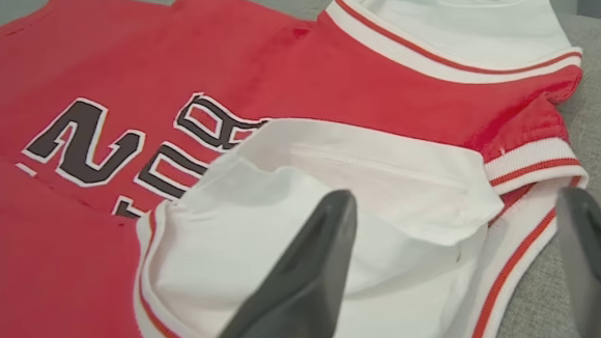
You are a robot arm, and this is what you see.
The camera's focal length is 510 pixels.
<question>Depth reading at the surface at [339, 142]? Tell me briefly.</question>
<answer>I'd estimate 0.217 m.</answer>
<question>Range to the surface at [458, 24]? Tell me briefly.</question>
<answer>That's 0.274 m.</answer>
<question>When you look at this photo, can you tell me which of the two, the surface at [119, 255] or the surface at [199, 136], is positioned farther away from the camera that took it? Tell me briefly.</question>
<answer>The surface at [199, 136] is more distant.</answer>
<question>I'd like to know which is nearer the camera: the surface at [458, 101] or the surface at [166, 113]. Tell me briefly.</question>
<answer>Should be the surface at [458, 101].</answer>
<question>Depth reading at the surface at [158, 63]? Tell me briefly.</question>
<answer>Roughly 0.320 m from the viewpoint.</answer>
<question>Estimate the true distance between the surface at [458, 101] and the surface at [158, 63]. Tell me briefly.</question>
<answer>My estimate is 0.178 m.</answer>
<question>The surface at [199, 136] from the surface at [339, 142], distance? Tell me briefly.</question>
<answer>They're about 0.084 m apart.</answer>
